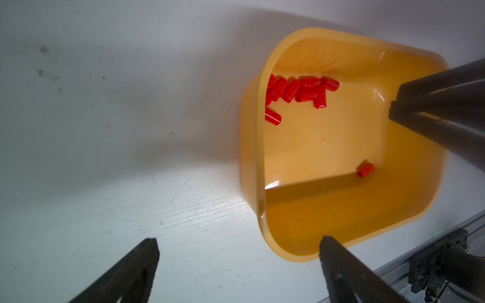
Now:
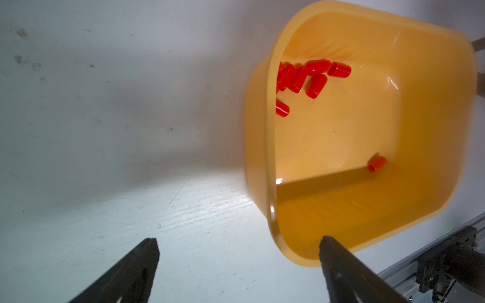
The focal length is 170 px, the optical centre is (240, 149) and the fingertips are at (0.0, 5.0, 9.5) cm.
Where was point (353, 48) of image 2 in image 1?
[339, 65]
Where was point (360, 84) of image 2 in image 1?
[348, 97]
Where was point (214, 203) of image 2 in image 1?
[212, 202]
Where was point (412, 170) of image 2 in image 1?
[398, 176]
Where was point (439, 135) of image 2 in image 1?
[422, 143]
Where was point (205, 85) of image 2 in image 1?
[204, 93]
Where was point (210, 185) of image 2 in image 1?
[208, 185]
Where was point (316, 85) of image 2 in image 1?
[307, 97]
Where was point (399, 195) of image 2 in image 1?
[385, 199]
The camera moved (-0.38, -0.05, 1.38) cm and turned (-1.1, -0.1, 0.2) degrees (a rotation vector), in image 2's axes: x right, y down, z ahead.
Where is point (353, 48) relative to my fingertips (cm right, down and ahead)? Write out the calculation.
Same point in image 1: (339, 65)
Lens distortion: small
Corrected for the turn = (339, 65) rotated by (1.1, 0.1, -0.2) degrees = (340, 60)
Disparity in x = 340 - 353 = -13 px
Pixels from centre = 340 - 240 = 100 px
Depth = (focal length * move right - pixels from centre * move ahead) / disparity = (170 * (-0.38) - 100 * 1.38) / (-13) = (-64.6 - 138) / (-13) = -202.6 / (-13) = 15.6 cm
Right of the camera ≈ 10.4 cm
Down from the camera ≈ -8.7 cm
Offset = (right, down, depth) - fingertips = (10.4, -8.7, 15.6) - (0.0, 5.0, 9.5) = (10.4, -13.7, 6.1) cm
Between the fingers? no
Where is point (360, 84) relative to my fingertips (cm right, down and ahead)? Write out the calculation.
Same point in image 1: (348, 97)
Lens distortion: small
Corrected for the turn = (348, 97) rotated by (1.1, 0.1, -0.2) degrees = (349, 93)
Disparity in x = 349 - 360 = -11 px
Pixels from centre = 349 - 240 = 109 px
Depth = (focal length * move right - pixels from centre * move ahead) / disparity = (170 * (-0.38) - 109 * 1.38) / (-11) = (-64.6 - 150.42) / (-11) = -215.02 / (-11) = 19.5 cm
Right of the camera ≈ 13.8 cm
Down from the camera ≈ -7.0 cm
Offset = (right, down, depth) - fingertips = (13.8, -7.0, 19.5) - (0.0, 5.0, 9.5) = (13.8, -12.0, 10.0) cm
Between the fingers? no
